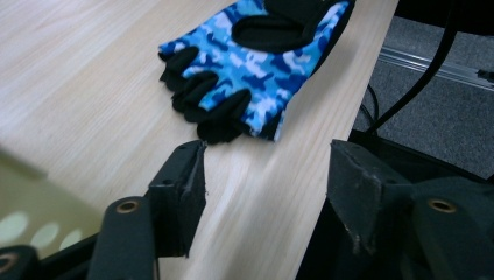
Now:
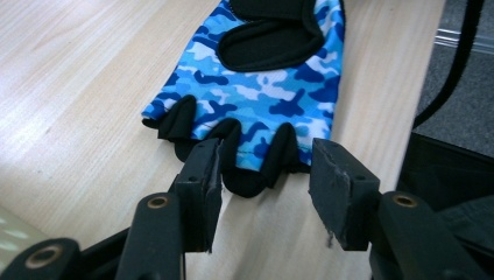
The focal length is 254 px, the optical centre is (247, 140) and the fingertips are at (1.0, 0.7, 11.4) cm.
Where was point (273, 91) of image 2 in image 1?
[252, 66]
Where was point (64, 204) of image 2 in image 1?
[62, 159]
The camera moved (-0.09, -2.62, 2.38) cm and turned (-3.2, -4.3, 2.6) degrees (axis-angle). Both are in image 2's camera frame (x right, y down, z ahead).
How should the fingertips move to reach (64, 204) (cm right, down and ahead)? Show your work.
Same point in image 1: (62, 159)
Lens distortion: small
Corrected for the turn = (62, 159) rotated by (3.2, 4.3, -2.6) degrees = (91, 152)
Shift in y = 152 - 204 = -52 px
Pixels from centre = 152 - 140 = 12 px
Depth = (focal length * move down - pixels from centre * move ahead) / shift = (254 * (-2.62) - 12 * 2.38) / (-52) = (-665.48 - 28.56) / (-52) = -694.04 / (-52) = 13.3 cm
Right of the camera = (x - centre x) * depth / focal length = (64 - 247) * 13.3 / 254 = -9.6 cm
Down from the camera = (y - centre y) * depth / focal length = (204 - 140) * 13.3 / 254 = 3.4 cm
From the fingertips = (right, down, depth) - fingertips = (-9.6, 3.4, 13.3) - (1.0, 0.7, 11.4) = (-10.6, 2.7, 1.9) cm
If I closed now, would that point be between the fingertips? no
